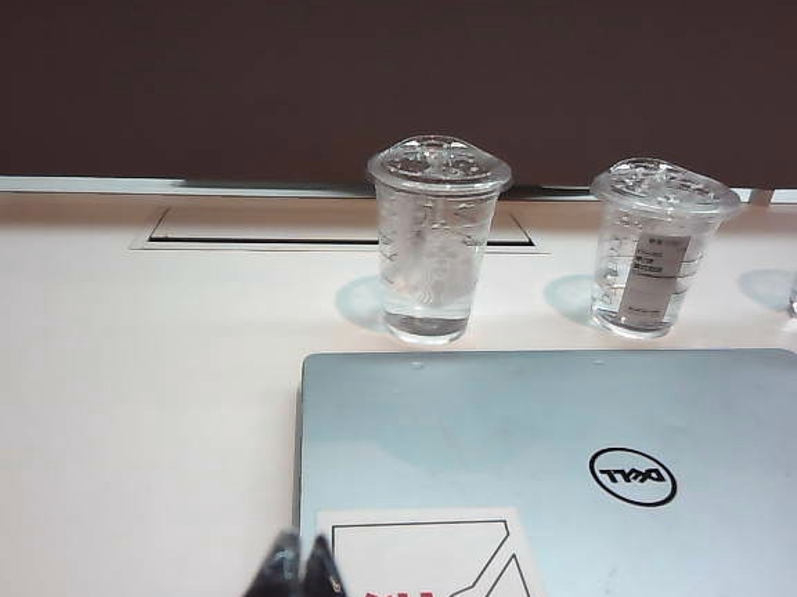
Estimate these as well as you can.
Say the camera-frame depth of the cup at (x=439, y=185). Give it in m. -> 0.389
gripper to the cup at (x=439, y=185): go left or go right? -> right
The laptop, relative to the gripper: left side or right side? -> right
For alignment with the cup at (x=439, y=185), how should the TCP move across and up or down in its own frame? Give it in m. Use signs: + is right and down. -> (0.052, 0.044)
